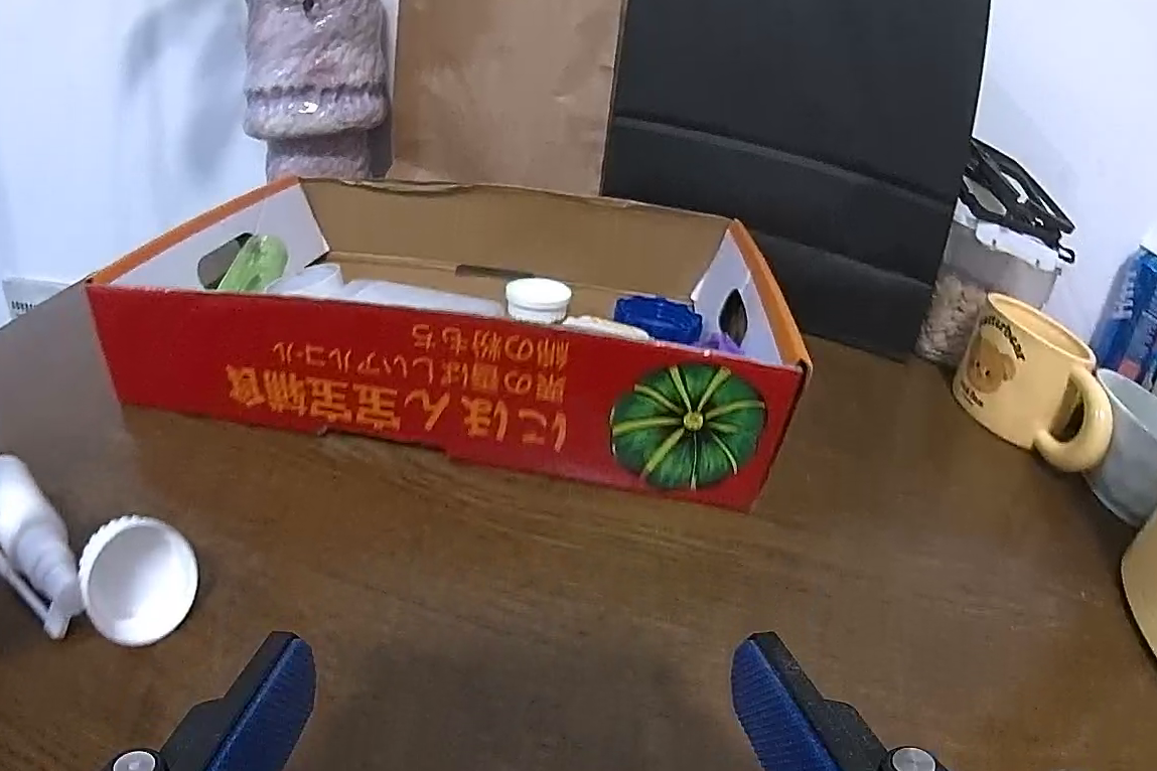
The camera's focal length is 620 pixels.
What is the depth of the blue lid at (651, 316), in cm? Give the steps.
True span ≈ 5.2 cm
Edge pixels: (615, 309), (702, 327)
Span in the image = √((702 - 615)² + (327 - 309)²) = 89 px
Distance = focal length × true span / span in the image = 620 × 5.2 / 89 = 36.2 cm
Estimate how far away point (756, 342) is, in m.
0.257
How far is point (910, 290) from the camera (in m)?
0.362
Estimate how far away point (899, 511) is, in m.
0.252
